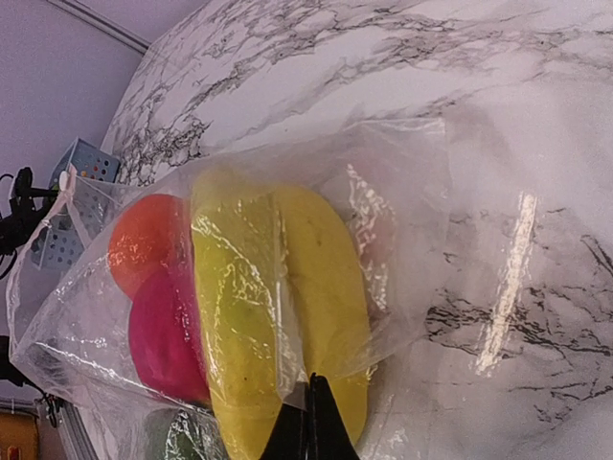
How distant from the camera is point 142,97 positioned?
51.6 centimetres

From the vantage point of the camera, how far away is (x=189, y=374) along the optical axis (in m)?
0.118

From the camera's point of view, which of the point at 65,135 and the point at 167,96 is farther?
the point at 65,135

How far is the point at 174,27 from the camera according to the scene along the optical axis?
0.563 metres

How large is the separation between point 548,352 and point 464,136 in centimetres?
9.9

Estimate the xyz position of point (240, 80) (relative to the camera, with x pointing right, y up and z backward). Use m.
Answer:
(-0.054, 0.136, -0.284)

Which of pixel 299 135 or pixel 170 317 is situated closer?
pixel 170 317

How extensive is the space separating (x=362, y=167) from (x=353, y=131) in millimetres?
27

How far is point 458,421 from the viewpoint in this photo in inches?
4.08

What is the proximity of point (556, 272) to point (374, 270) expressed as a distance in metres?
0.077

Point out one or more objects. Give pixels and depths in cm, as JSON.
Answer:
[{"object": "red fruit", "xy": [168, 334], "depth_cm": 12.1}, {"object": "banana", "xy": [328, 278], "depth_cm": 11.7}, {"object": "orange ball", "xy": [145, 240], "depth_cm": 15.5}]

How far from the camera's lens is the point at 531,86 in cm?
11.8

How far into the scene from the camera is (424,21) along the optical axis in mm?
167

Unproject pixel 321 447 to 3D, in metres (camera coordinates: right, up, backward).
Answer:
(0.005, -0.048, -0.061)

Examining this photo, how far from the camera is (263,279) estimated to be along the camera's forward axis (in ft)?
0.351

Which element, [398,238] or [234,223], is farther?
[398,238]

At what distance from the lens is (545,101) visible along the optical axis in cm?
11.2
